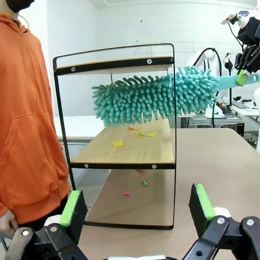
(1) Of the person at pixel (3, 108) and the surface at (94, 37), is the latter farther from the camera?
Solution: yes
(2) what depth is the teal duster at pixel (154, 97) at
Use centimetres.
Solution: 37.9 centimetres
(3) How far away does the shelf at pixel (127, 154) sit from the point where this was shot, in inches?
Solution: 15.1 inches
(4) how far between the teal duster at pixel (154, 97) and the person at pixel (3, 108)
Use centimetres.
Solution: 37.0 centimetres
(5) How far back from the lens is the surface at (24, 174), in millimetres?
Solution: 468 millimetres
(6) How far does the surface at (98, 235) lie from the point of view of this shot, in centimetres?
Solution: 37.1 centimetres
